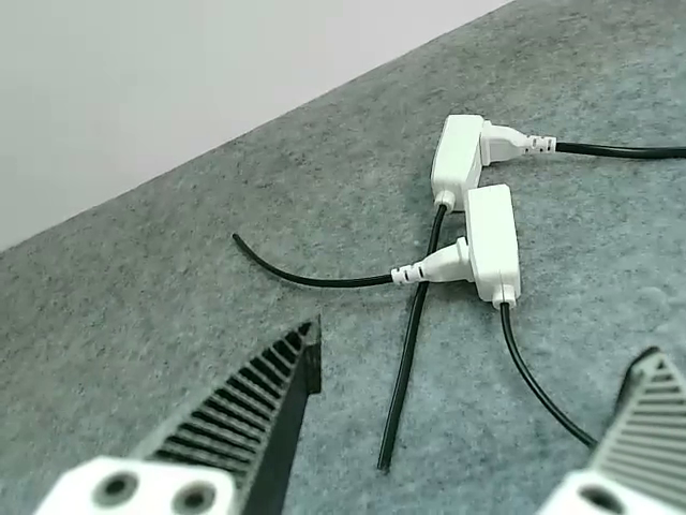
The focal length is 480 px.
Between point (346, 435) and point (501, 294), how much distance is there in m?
0.089

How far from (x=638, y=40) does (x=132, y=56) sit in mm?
324

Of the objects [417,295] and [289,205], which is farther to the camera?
[289,205]

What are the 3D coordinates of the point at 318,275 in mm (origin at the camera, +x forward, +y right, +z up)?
(268, -13, -10)

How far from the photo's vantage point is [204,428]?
87 mm

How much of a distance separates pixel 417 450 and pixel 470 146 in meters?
0.150

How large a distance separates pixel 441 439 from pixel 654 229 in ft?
0.434

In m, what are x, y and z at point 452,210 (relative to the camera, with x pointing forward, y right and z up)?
(0.256, 0.058, 0.025)

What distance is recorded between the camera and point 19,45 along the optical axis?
0.307 m

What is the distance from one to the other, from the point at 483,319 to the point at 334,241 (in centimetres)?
9.9

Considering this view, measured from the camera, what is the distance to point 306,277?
0.271 m

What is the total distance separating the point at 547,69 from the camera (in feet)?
1.003

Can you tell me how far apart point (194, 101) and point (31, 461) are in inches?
9.96

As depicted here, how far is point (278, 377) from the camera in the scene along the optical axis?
10.4cm

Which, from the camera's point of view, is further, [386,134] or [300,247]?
[386,134]

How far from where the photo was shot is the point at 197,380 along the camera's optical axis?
253 millimetres

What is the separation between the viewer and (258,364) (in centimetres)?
10.6

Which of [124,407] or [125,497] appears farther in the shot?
[124,407]

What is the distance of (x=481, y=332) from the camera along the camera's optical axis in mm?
215

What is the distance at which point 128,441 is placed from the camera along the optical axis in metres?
0.246

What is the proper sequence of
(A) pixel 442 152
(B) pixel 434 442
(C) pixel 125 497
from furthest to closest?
(A) pixel 442 152 > (B) pixel 434 442 > (C) pixel 125 497

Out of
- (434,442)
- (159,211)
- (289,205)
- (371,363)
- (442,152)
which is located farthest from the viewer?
(159,211)

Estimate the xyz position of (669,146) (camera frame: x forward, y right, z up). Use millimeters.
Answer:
(240, 161, 55)
